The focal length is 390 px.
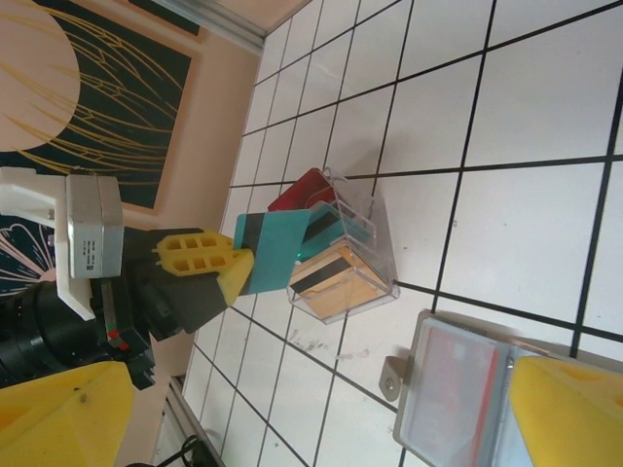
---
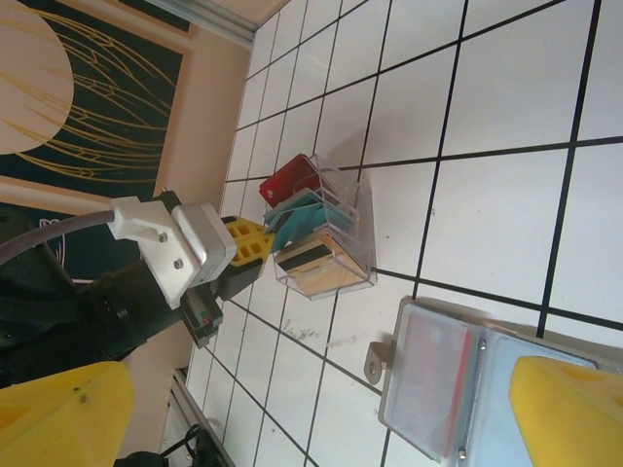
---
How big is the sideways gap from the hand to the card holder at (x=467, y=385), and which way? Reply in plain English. Lining my fingers up with the card holder at (x=467, y=385) takes a sideways move of 99 millimetres to the right.
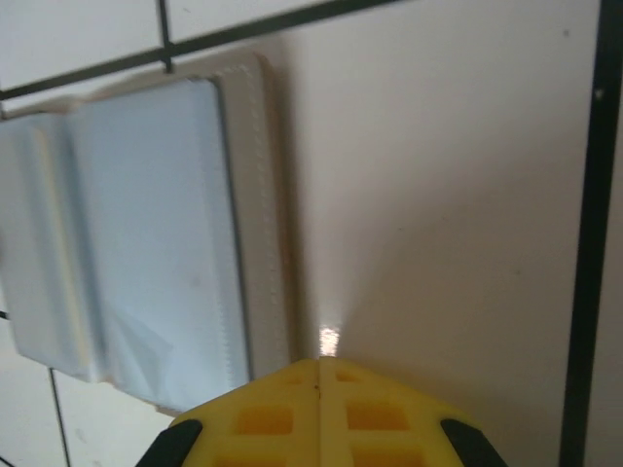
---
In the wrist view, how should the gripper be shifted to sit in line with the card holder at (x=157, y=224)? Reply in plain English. The horizontal and vertical correction to target the card holder at (x=157, y=224) is 46 millimetres to the left and 27 millimetres up.
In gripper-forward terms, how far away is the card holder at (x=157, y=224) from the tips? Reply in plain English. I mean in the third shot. Only counting the approach direction, the card holder at (x=157, y=224) is forward of the fingertip plane by 32 millimetres.
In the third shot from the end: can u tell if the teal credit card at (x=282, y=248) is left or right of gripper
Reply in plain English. To center on the teal credit card at (x=282, y=248), the arm must translate left.
